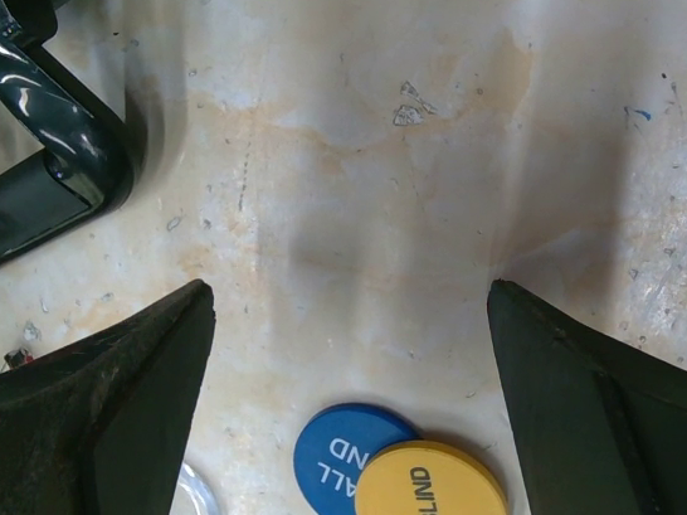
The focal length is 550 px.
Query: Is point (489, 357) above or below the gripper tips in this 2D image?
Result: Point (489, 357) appears below the gripper tips in the 2D image.
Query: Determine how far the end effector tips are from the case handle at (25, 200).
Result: The straight-line distance between the gripper tips and the case handle at (25, 200) is 10.8 centimetres.
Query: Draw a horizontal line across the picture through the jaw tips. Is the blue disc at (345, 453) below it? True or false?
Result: True.
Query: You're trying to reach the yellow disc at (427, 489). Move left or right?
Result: For alignment with the yellow disc at (427, 489), the direction of travel is right.
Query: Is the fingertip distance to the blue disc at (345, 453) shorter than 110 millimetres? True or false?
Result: True
